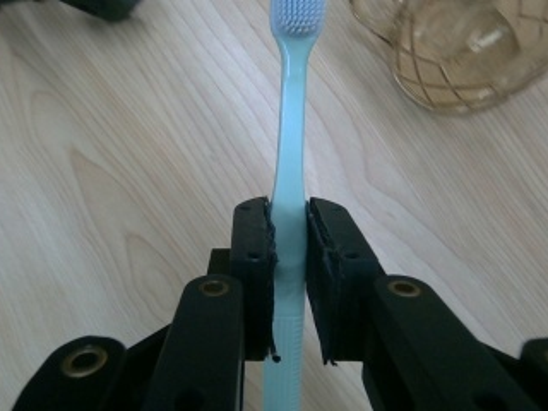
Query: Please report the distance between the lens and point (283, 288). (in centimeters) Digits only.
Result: 10.1
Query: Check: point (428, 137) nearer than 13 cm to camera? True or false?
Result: false
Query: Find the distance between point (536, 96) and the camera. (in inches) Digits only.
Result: 7.8
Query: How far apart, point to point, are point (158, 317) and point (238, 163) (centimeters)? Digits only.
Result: 9.0
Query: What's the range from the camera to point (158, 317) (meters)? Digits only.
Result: 0.187
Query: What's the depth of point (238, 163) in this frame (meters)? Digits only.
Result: 0.197
